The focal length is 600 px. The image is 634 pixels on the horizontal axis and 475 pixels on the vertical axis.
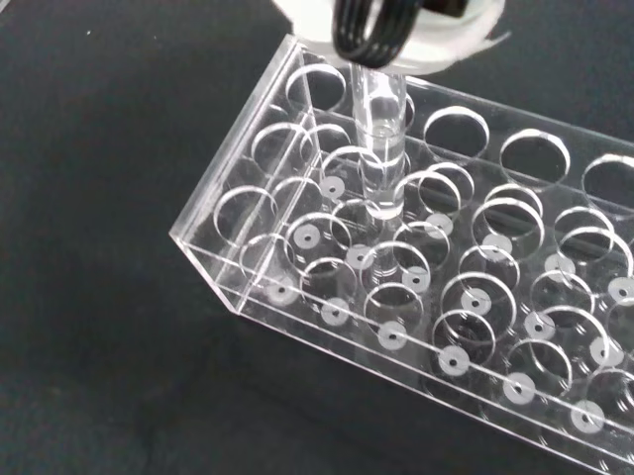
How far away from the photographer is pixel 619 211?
243 millimetres

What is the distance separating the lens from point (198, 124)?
27.9 cm

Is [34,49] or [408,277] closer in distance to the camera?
[408,277]

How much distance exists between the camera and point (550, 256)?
0.237 m

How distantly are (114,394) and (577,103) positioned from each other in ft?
0.744

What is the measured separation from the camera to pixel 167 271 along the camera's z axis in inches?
9.90

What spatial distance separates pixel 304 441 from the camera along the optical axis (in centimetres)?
22.0

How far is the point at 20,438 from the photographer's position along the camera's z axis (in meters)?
0.230

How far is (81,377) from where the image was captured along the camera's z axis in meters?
0.237

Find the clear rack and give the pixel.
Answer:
[248,237]

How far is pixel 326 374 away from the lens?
229 mm

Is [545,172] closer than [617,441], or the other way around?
[617,441]

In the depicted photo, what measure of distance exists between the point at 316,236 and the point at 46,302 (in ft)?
0.375

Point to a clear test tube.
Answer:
[375,140]

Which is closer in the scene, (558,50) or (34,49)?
(558,50)

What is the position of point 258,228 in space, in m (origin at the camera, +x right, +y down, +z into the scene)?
(-0.023, -0.004, 0.223)

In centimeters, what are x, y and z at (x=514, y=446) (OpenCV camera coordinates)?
(6.8, 7.3, 21.3)

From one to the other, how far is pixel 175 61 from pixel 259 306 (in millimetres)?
133
